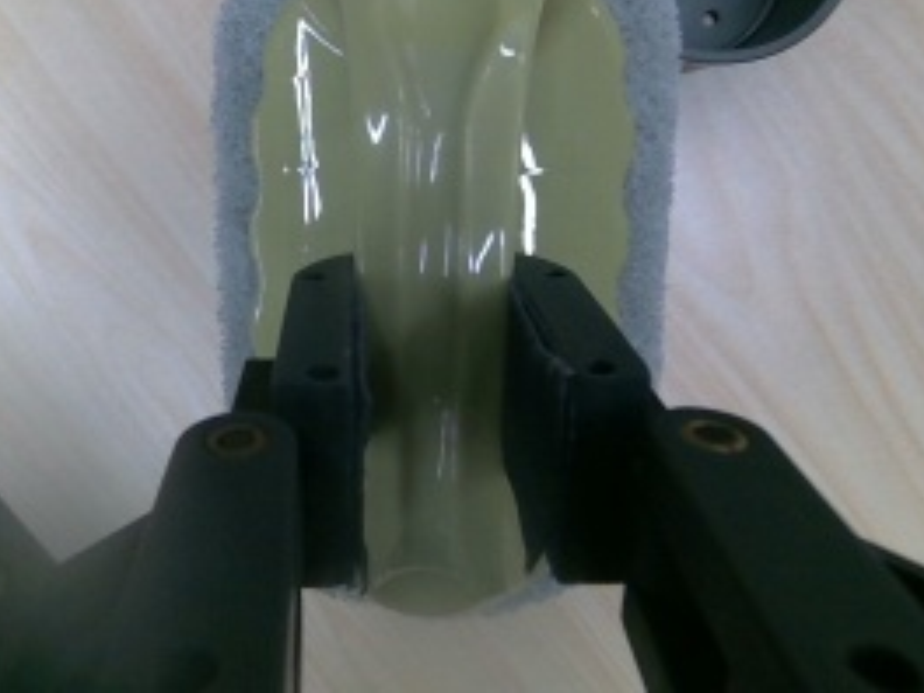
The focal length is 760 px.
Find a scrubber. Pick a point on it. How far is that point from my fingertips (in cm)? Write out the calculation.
Where the fingertips would meet: pixel (418, 331), depth ≈ 11.2 cm
Scrubber: pixel (449, 33), depth ≈ 9.6 cm
Ahead = object depth - fingertip depth = 9.6 - 11.2 = -1.6 cm
Right of the fingertips ≈ 0.3 cm
Down from the fingertips ≈ -3.9 cm
Straight-line distance = sqrt(ahead^2 + right^2 + down^2) = sqrt((-1.6)^2 + 0.3^2 + (-3.9)^2) = 4.2 cm
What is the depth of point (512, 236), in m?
0.10
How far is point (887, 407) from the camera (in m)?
0.23
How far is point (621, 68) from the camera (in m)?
0.11
